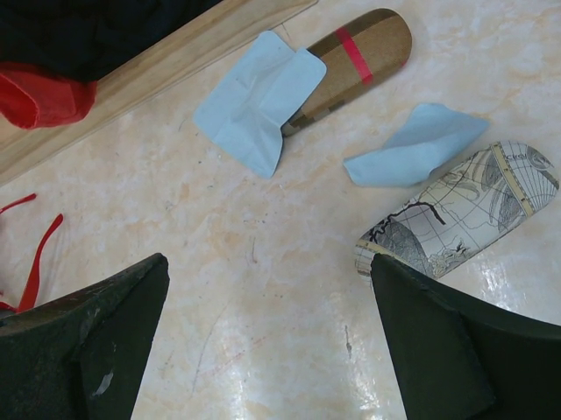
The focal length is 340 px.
The horizontal offset in the image from the tool tip to the cloth seen at (269, 83) is 6 mm to the left.
Moving straight along its axis, the tool tip reaches the level of the cloth seen at (269, 83) after 229 mm.
